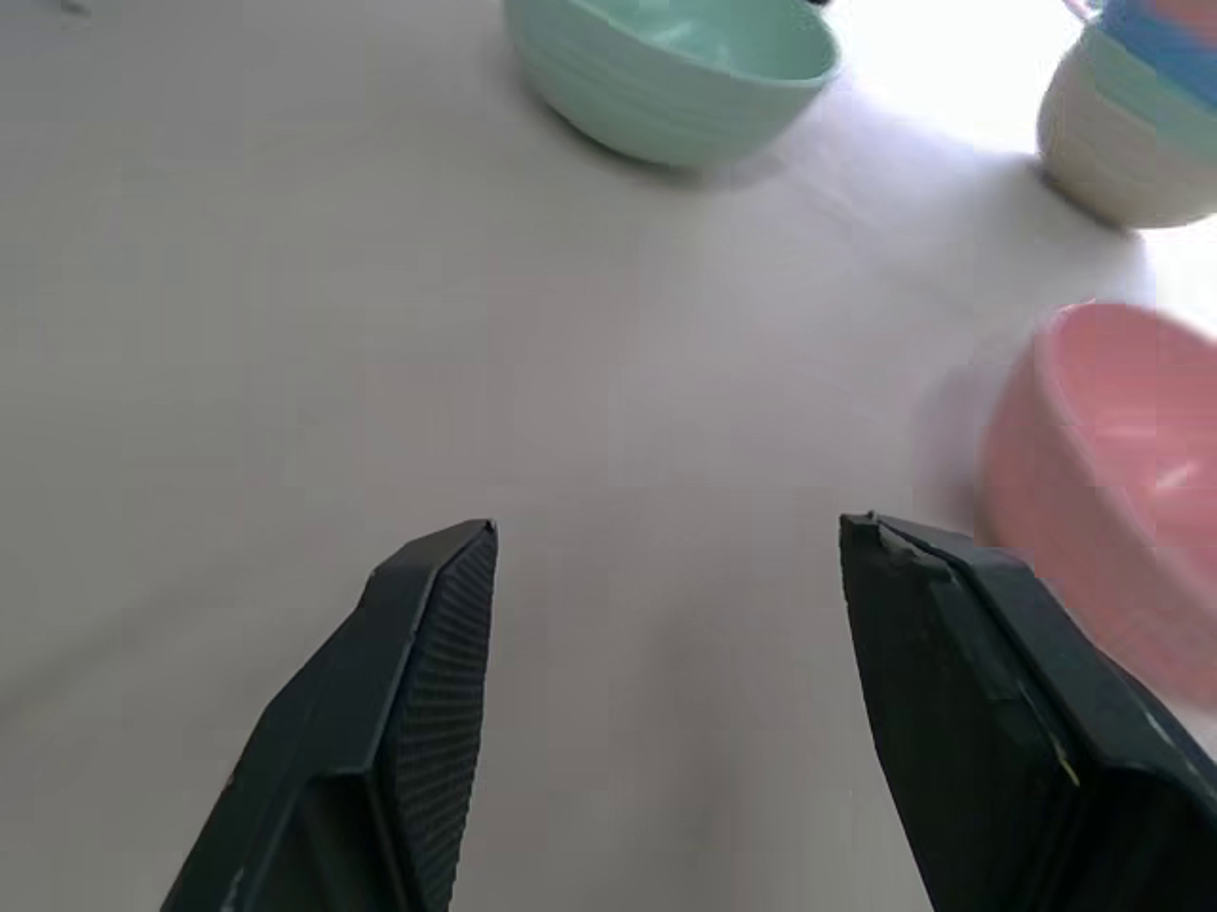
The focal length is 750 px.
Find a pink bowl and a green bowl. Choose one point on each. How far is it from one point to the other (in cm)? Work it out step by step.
Pink bowl: at (1147, 542), depth ≈ 16.9 cm
Green bowl: at (660, 95), depth ≈ 24.2 cm
Gap in the image plane ≈ 17.3 cm
Depth gap = 24.2 − 16.9 = 7.3 cm
Total distance = √(gap in the image plane² + depth gap²) = √(17.3² + 7.3²) = 18.8 cm
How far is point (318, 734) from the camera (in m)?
0.061
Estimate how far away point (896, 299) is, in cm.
29.7
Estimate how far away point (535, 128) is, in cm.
27.9
